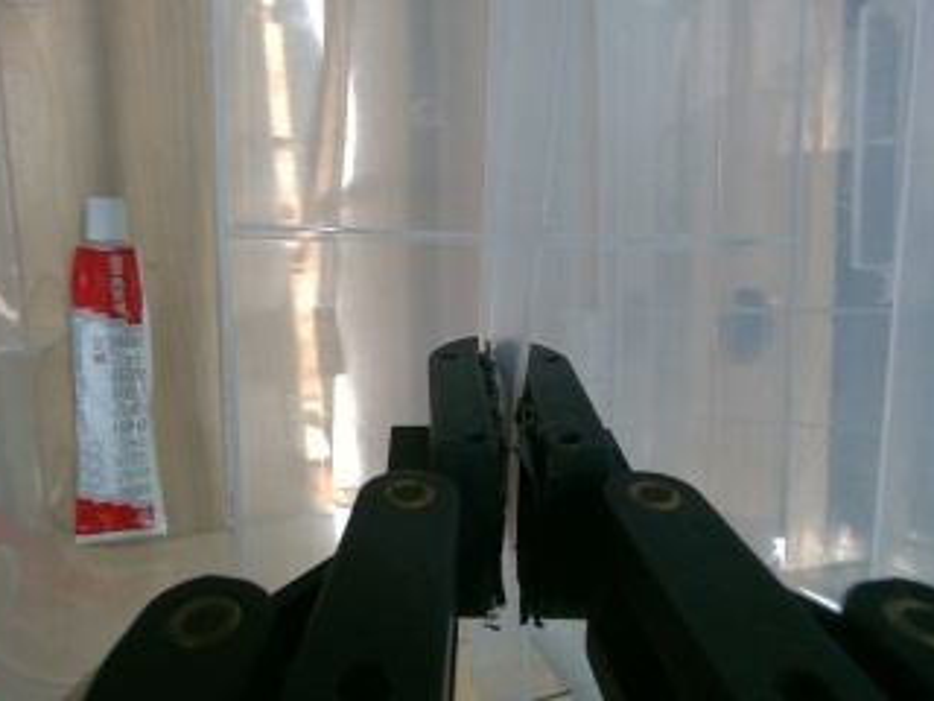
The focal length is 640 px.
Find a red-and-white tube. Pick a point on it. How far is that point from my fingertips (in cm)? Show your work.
Where the fingertips would meet: at (486, 387), depth ≈ 11.2 cm
Red-and-white tube: at (121, 515), depth ≈ 25.2 cm
Forward = object depth − fingertip depth = 25.2 − 11.2 = 14.0 cm
Right of the fingertips ≈ -13.5 cm
Down from the fingertips ≈ 6.0 cm
Distance = √(forward² + right² + down²) = √(14.0² + (-13.5)² + 6.0²) = 20.4 cm
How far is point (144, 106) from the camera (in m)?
0.250
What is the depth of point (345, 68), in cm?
26.6
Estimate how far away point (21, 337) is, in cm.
23.9
